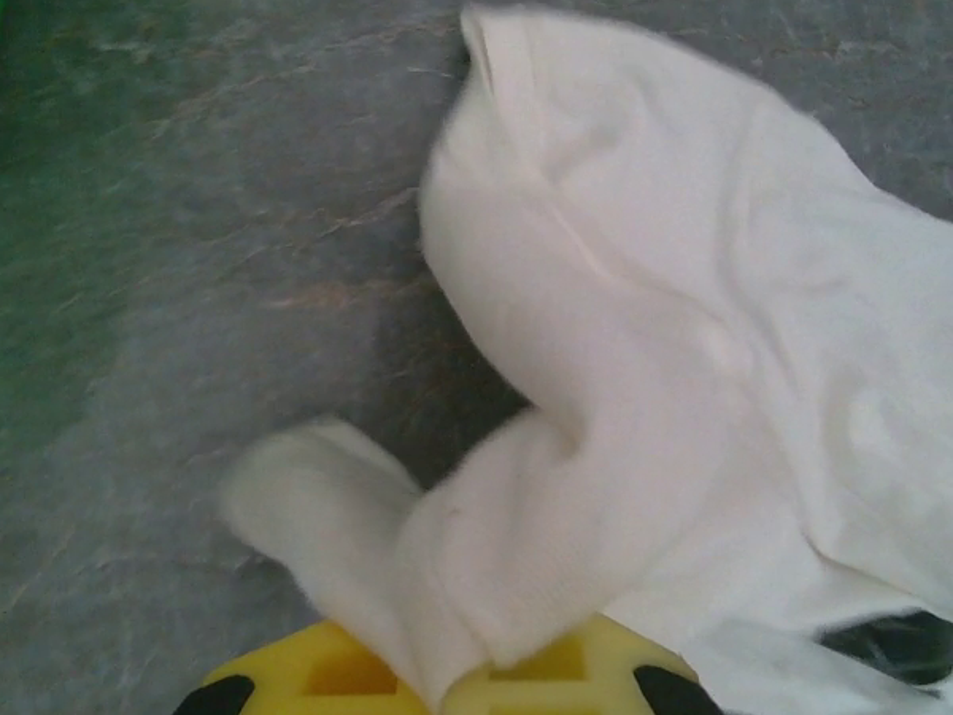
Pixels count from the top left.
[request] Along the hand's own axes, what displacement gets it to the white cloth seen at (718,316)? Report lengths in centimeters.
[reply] Move 12.1 cm right, 2.9 cm down and 19.2 cm forward.
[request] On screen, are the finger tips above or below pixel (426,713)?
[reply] The finger tips appear above pixel (426,713) in the image.
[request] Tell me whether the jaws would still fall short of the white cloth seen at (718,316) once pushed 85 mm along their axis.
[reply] Yes
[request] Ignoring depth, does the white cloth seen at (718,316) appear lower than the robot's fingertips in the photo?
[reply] No.
